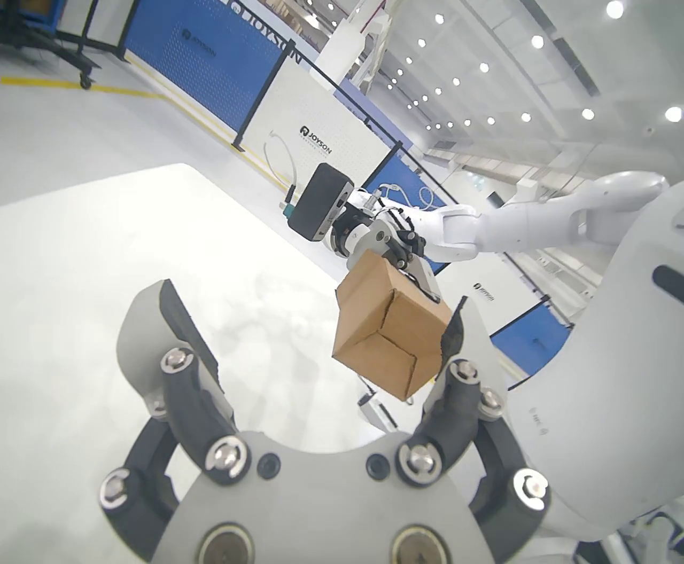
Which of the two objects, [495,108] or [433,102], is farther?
[433,102]

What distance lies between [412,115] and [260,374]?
26.794 feet

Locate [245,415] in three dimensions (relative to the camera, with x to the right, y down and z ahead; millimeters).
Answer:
(-105, 166, 325)

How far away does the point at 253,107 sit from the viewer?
2663 millimetres

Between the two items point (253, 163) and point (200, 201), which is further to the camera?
point (253, 163)

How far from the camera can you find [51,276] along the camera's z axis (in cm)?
27.0

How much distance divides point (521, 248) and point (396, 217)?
0.298m

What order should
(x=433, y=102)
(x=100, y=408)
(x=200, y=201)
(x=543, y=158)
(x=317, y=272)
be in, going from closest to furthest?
(x=100, y=408), (x=200, y=201), (x=317, y=272), (x=543, y=158), (x=433, y=102)

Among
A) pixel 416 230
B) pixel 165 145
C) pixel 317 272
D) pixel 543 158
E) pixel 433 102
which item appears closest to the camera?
pixel 416 230

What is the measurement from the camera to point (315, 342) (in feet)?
1.725

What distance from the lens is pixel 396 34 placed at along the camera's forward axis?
562.5cm

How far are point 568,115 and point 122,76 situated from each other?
257.57 inches

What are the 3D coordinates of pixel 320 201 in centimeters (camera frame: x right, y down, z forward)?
(-0.5, -7.6, 22.7)

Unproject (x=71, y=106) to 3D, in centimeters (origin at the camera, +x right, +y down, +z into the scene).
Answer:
(-162.6, -115.0, 145.5)

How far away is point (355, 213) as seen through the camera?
324mm

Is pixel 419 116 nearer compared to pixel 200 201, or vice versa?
pixel 200 201

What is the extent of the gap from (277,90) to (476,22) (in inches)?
168.75

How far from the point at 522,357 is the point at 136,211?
4.189 m

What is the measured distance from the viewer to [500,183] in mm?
5692

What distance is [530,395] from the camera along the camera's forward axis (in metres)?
0.361

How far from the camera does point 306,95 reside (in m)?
2.558

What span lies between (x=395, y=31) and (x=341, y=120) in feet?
17.457

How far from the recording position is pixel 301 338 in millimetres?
502
